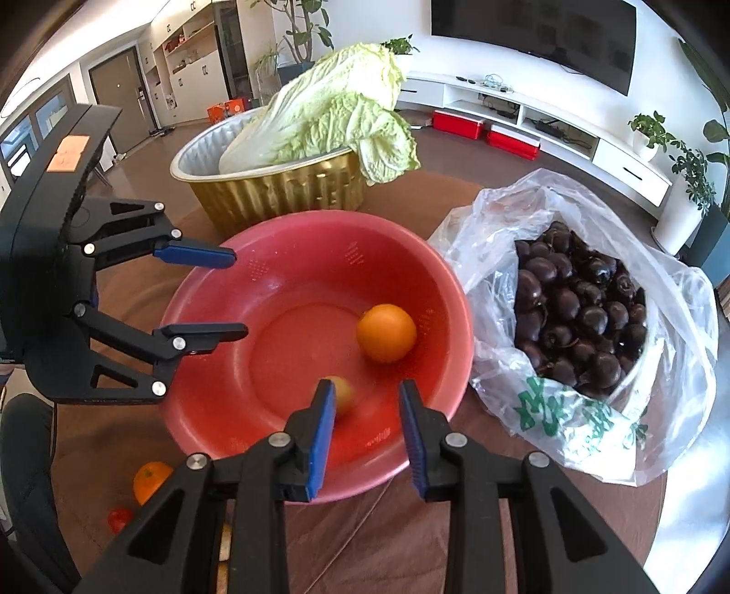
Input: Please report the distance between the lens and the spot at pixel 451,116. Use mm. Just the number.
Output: 1472
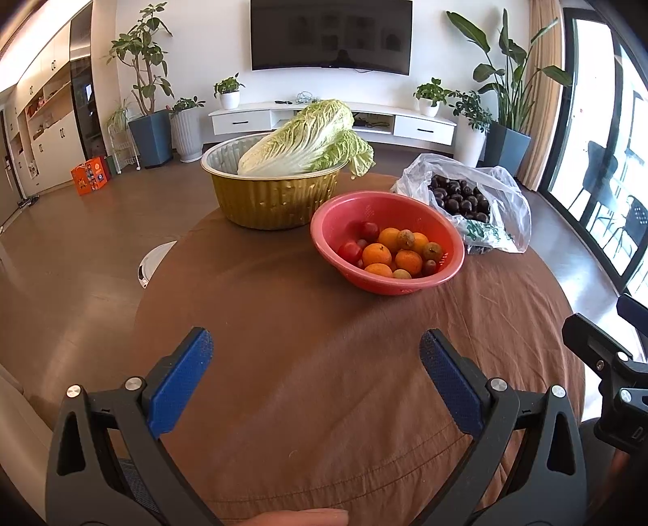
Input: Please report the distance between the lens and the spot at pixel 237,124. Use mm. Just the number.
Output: 1808
